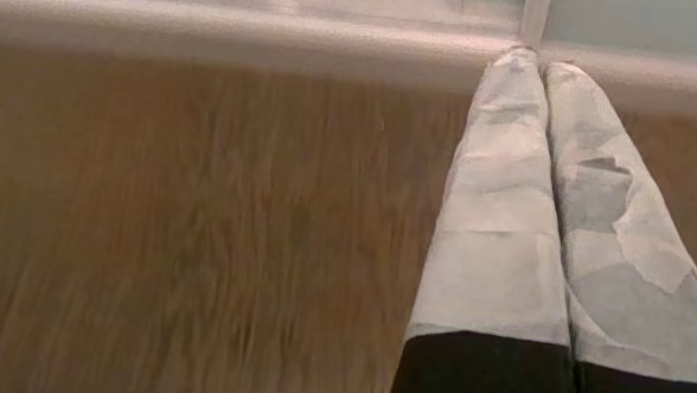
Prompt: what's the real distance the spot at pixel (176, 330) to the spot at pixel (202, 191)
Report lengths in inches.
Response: It comes to 5.4 inches.

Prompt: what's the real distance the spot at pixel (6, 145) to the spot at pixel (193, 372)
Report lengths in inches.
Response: It comes to 12.3 inches.

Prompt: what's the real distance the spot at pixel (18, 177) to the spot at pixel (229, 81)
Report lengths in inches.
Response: It comes to 9.0 inches.

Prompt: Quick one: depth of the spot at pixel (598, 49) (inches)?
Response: I'd estimate 27.7 inches.

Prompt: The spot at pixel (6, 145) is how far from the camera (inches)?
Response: 33.0 inches from the camera.

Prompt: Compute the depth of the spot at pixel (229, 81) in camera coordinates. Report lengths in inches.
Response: I'd say 33.0 inches.

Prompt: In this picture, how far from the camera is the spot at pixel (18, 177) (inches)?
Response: Somewhere near 32.4 inches.

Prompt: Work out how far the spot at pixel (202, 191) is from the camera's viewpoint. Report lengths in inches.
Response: Roughly 31.5 inches.

